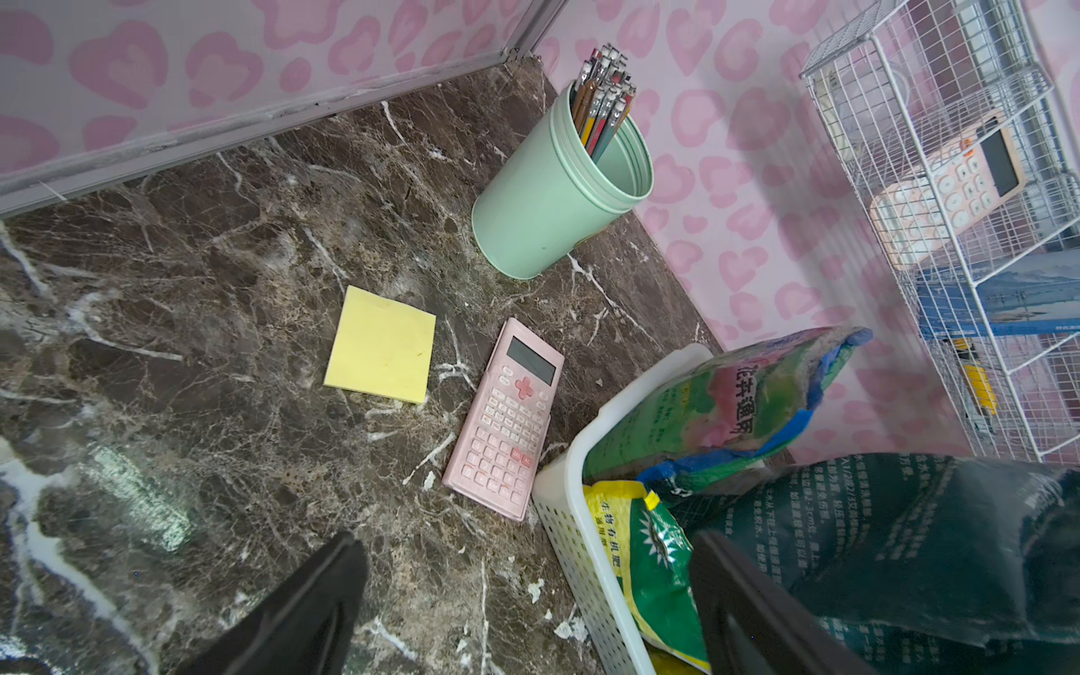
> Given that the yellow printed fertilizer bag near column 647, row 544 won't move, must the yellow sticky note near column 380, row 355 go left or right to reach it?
right
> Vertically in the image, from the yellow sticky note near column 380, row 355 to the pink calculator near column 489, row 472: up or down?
down
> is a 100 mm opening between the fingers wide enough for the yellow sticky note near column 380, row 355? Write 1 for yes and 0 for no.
1
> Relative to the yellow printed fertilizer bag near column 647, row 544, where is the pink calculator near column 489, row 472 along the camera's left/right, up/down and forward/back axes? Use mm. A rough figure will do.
left: 114; up: 25; forward: 63
